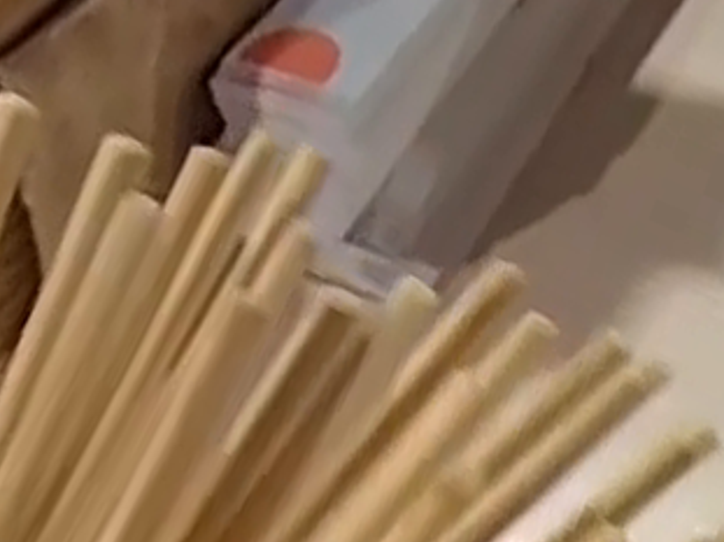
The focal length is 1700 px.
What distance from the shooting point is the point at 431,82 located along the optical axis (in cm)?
53.3

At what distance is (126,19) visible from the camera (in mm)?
462

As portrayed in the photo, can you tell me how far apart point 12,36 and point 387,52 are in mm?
112

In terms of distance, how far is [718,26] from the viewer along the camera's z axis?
0.624m

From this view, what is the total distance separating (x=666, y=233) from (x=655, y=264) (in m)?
0.015

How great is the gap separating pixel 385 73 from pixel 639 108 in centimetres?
13.4

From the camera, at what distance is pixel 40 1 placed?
1.488 feet

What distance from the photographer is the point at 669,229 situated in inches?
21.94

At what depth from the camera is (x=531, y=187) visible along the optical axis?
0.579 metres

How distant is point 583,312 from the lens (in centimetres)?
53.7

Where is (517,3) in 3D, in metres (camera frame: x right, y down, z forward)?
(0.053, -0.092, 0.579)

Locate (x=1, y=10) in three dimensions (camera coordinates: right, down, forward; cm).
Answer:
(-9.2, -6.7, 44.2)

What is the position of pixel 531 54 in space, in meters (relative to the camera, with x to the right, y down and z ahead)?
(0.060, -0.077, 0.603)

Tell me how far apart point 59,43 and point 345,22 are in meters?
0.098

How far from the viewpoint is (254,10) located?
518 millimetres

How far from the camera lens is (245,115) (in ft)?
1.674
